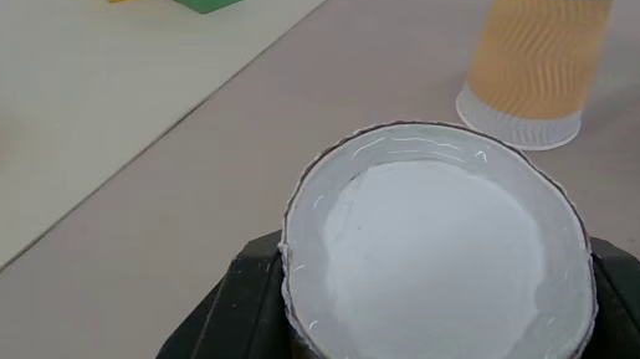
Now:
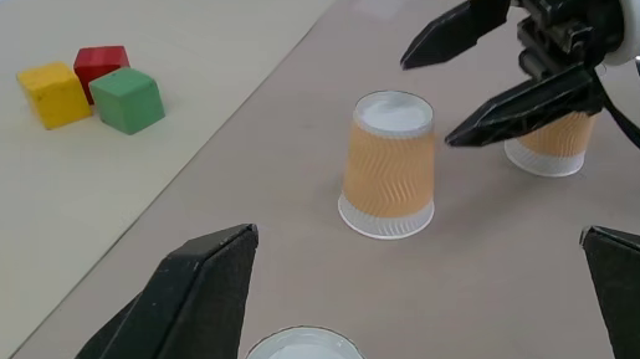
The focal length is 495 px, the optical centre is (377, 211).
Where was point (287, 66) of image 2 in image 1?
out of view
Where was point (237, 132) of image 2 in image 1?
[329, 20]
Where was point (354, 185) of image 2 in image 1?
[490, 71]
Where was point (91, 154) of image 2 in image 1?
[157, 29]
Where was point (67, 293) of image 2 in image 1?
[116, 172]
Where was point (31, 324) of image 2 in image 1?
[69, 203]
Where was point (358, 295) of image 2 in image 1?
hidden
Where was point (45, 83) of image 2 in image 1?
out of view
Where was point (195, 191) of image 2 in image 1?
[277, 76]
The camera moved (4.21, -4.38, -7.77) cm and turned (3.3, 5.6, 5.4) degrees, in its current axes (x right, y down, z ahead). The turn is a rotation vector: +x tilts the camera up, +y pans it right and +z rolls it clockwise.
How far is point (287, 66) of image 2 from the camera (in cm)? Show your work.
Match in image 1: out of view, so can't triangulate
Estimated depth ≈ 54.2 cm
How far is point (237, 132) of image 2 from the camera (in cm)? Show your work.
Match in image 1: (329, 20)
Lens distortion: small
Without the rotation = (329, 20) rotated by (-3.3, -5.6, -5.4) degrees = (265, 57)
Parallax in y = 57 - 132 = -75 px
Pixels from centre = 57 - 211 = -154 px
Depth = (focal length * move down - pixels from centre * move ahead) / parallax = (495 * (-4.38) - (-154) * (-7.77)) / (-75) = (-2168.1 - 1196.58) / (-75) = -3364.68 / (-75) = 44.9 cm
